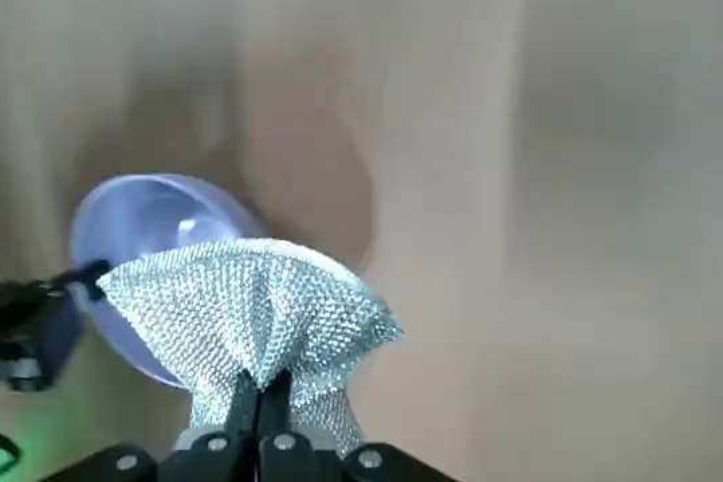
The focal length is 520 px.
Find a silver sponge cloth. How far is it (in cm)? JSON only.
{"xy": [262, 306], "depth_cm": 14.4}
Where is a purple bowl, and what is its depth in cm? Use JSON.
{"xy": [134, 216], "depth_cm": 34.6}
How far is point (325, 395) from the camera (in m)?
0.15
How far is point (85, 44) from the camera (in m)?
0.34
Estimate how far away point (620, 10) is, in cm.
22.8
